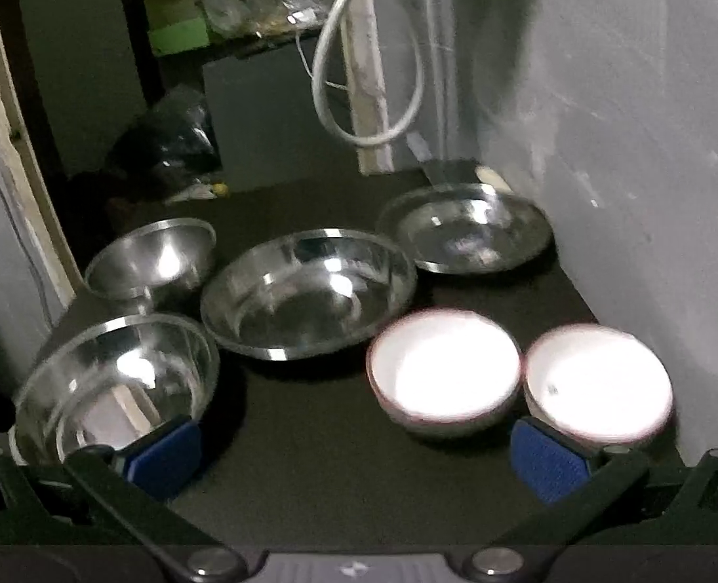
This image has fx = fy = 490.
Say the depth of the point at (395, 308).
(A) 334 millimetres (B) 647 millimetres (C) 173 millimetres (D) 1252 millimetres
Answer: (A)
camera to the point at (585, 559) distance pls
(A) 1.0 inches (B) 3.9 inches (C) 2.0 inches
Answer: (C)
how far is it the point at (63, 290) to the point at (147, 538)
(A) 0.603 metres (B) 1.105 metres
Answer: (B)
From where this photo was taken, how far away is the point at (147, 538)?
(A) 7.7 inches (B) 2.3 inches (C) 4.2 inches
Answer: (B)
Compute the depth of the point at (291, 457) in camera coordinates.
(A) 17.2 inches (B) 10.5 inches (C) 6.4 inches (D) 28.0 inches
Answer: (B)
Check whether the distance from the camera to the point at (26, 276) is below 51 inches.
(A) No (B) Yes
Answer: (B)
